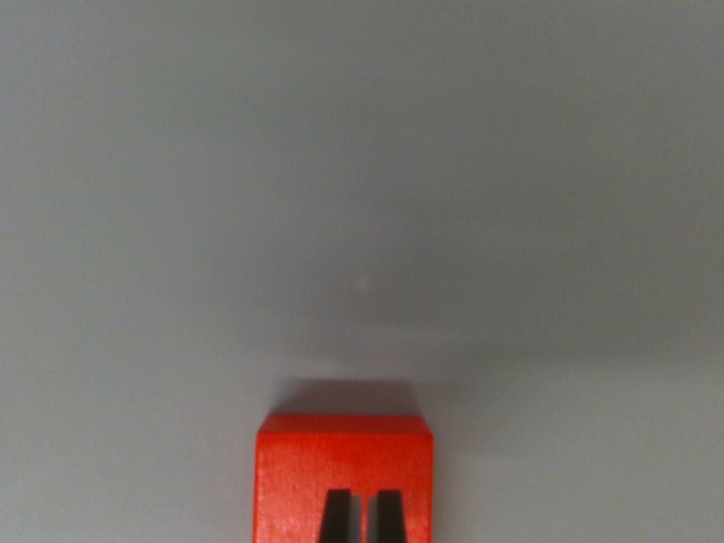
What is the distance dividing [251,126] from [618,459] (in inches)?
5.39

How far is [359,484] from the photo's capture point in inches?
6.66

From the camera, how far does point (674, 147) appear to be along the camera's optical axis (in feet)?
0.63

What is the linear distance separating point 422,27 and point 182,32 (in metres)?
0.06

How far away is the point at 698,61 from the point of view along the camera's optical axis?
0.19 metres

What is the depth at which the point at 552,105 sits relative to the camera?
0.19 metres

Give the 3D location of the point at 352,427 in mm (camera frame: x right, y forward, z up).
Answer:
(-4, 178, -38)

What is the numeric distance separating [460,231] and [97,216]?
0.10 meters

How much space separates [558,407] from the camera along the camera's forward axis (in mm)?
194

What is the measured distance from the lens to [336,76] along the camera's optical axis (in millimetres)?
188

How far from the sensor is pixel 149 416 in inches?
7.45

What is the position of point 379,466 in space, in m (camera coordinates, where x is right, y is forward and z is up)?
(0.003, 0.170, -0.046)

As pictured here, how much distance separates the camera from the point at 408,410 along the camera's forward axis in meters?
0.19

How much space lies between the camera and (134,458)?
18.9 centimetres

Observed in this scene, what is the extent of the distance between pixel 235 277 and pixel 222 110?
45 millimetres

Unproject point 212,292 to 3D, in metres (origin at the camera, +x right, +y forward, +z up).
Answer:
(-0.042, 0.189, -0.004)

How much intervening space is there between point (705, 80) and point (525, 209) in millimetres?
60

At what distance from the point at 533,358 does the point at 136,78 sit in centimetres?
13.2
